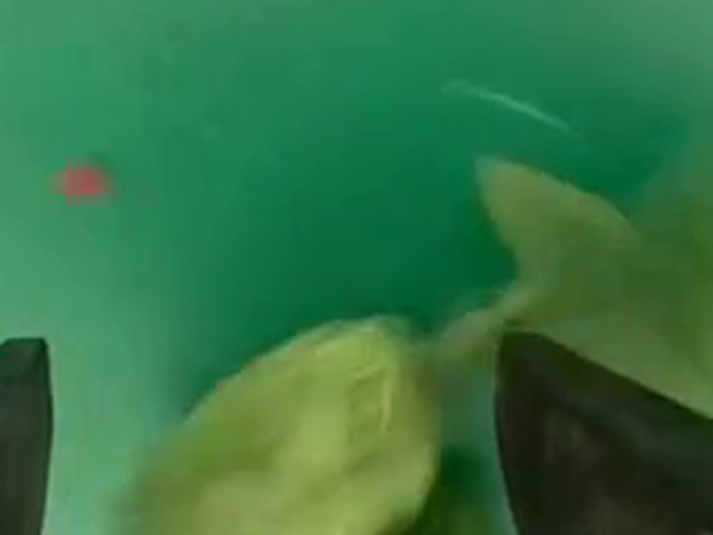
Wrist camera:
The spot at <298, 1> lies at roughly 0.122 m from the camera.
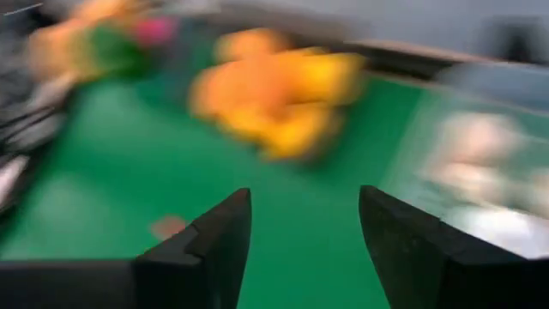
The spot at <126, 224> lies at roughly 0.432 m from the camera.
